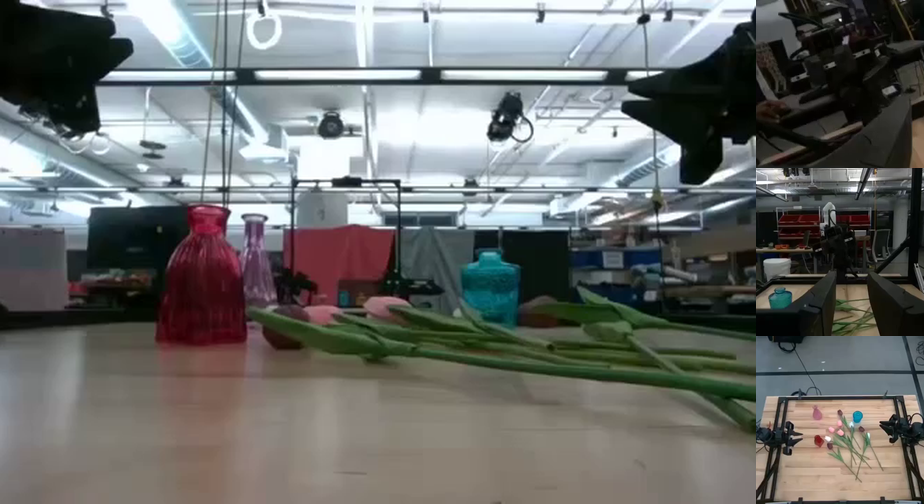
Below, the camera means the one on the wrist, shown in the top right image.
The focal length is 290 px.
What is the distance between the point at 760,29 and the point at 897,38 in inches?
173.47

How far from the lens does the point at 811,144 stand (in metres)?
0.79

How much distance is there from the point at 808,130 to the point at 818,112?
0.07 meters

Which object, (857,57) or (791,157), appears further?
(791,157)

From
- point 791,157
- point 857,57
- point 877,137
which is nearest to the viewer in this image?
point 877,137

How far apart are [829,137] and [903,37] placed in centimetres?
81.2

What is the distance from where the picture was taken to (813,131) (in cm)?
111.9

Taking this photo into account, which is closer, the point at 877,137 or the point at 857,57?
the point at 877,137

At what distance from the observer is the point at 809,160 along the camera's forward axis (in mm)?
790

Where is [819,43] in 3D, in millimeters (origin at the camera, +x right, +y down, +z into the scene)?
(-40, -88, 648)

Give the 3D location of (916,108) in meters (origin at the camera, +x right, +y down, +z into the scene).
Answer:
(0.213, 0.070, 0.792)

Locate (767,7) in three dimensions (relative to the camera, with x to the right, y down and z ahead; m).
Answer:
(-1.255, -1.385, 5.541)

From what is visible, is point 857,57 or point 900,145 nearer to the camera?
point 900,145

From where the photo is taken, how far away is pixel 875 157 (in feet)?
0.21

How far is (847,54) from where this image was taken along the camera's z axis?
0.61 m

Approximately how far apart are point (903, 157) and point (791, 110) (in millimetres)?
1141

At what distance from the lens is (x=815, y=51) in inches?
25.28

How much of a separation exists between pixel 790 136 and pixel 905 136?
0.72 metres

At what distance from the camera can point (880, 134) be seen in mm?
73

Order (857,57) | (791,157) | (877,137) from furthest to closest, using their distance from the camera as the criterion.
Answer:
(791,157) > (857,57) > (877,137)

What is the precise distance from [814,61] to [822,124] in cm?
59.9

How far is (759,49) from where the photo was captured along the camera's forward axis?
218.68 inches

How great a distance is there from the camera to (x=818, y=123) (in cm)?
116.7
